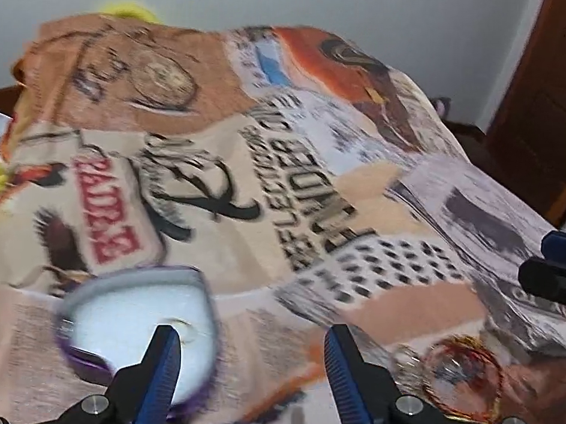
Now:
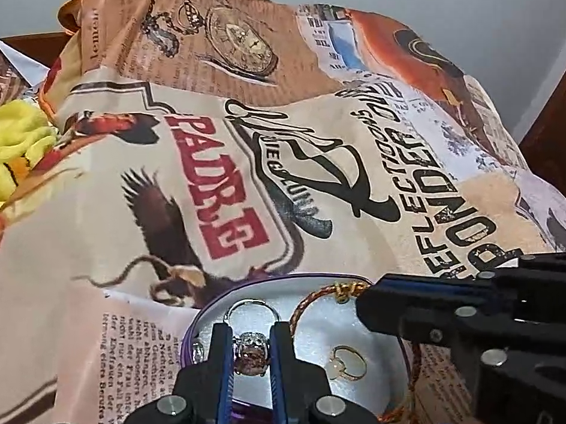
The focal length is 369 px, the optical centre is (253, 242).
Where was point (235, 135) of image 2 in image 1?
[127, 169]
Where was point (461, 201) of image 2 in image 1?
[333, 194]
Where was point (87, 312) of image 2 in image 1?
[6, 304]
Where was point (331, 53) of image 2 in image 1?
[255, 72]
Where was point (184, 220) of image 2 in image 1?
[79, 239]
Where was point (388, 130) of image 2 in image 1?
[273, 141]
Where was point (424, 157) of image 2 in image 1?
[304, 160]
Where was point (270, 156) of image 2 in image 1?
[152, 182]
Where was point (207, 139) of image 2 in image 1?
[102, 176]
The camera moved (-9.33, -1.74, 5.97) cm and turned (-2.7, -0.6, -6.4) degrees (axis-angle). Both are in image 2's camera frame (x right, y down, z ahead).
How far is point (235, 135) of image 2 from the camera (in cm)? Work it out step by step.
In image 1: (127, 169)
Lens distortion: too large to triangulate
Depth ≈ 26.8 cm
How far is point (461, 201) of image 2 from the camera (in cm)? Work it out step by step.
In image 1: (333, 194)
Lens distortion: too large to triangulate
Depth ≈ 27.9 cm
